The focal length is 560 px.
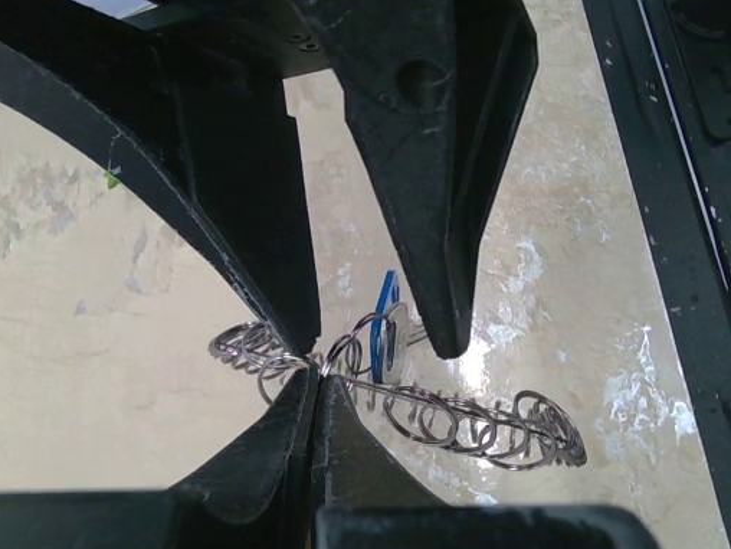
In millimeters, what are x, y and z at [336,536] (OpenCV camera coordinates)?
(-2, 15, 32)

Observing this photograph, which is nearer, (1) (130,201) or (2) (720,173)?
(2) (720,173)

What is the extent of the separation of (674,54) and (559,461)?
0.301 metres

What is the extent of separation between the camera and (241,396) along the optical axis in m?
0.475

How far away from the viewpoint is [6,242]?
0.633 m

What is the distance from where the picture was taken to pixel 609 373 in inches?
14.93

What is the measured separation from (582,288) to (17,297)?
0.576 m

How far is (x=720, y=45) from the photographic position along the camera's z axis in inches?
15.55

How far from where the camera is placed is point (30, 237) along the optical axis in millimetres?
620

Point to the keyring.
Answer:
(492, 428)

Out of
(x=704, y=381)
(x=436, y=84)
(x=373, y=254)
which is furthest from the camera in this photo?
(x=373, y=254)

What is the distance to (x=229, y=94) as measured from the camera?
13.5cm

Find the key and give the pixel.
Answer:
(383,329)

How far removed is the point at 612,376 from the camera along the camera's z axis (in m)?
0.378

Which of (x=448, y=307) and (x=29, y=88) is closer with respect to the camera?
(x=29, y=88)

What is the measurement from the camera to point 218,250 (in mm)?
131

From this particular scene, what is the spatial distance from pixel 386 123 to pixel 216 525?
7.1 centimetres

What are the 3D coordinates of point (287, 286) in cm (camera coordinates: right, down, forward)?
(-2.1, 0.3, 15.0)

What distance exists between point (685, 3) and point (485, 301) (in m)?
0.251
